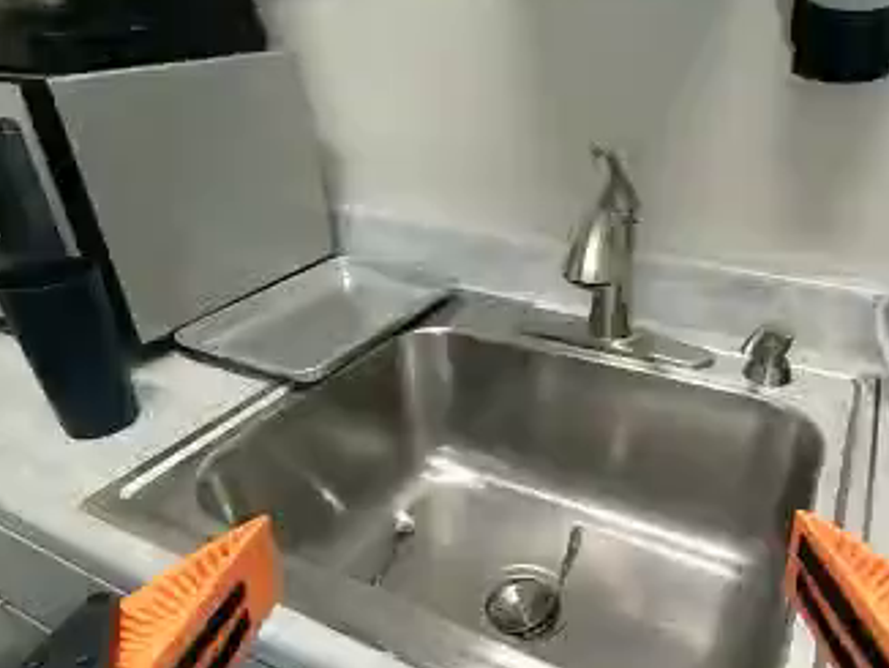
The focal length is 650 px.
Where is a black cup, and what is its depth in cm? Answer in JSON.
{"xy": [55, 304], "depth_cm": 55.8}
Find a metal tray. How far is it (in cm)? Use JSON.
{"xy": [317, 317], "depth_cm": 86.9}
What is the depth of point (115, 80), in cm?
64.8
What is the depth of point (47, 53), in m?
0.622
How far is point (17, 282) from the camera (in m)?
0.592
